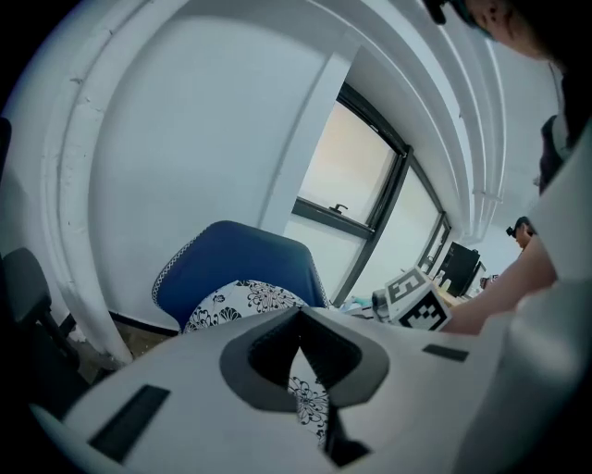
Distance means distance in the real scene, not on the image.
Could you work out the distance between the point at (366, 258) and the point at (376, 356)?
130.7 cm
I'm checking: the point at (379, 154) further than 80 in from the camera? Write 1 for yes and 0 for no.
0
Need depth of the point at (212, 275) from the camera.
30.5 cm
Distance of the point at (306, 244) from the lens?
100.0 cm
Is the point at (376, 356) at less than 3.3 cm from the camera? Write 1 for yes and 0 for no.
0
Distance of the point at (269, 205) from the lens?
49.5 cm
